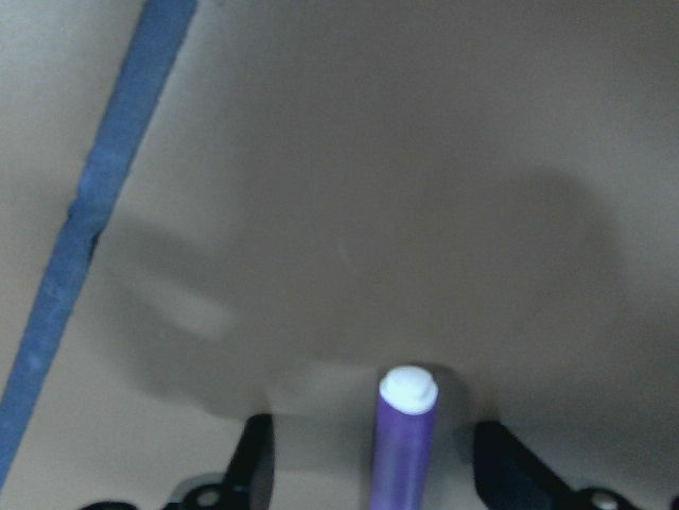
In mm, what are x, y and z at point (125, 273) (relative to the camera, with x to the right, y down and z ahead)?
(-57, 5, 129)

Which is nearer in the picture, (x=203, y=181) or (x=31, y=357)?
(x=203, y=181)

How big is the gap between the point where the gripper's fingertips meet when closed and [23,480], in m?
0.12

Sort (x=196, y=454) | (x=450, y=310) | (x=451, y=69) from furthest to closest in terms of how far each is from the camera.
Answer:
(x=196, y=454) → (x=450, y=310) → (x=451, y=69)

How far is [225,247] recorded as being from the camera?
0.12m

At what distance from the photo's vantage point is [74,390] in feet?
0.48

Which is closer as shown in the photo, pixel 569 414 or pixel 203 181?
pixel 203 181

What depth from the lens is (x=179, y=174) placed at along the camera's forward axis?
0.386 feet

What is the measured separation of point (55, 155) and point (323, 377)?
0.09 m

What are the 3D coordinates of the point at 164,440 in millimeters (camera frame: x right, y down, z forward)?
(-55, 57, 150)

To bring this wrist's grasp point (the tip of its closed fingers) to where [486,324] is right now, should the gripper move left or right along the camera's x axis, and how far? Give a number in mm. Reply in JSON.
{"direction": "right", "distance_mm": 25}

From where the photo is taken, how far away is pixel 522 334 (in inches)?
5.07

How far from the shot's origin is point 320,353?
0.14 m

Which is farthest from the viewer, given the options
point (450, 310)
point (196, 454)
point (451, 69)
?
point (196, 454)

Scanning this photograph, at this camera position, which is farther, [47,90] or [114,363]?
[114,363]

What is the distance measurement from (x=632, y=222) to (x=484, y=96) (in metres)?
0.05

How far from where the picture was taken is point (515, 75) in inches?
4.12

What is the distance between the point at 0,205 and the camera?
0.405 ft

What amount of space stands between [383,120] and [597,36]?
0.154 feet

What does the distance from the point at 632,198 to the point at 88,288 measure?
0.453 feet

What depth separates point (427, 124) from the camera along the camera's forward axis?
110 millimetres

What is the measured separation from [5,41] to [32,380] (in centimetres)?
9.3

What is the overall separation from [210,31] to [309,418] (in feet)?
0.34

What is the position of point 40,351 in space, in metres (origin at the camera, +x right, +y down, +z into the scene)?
(-0.087, 0.028, 0.140)

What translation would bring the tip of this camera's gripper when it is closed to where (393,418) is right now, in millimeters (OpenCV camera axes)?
(1, -15, -29)

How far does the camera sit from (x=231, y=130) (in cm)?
11.3
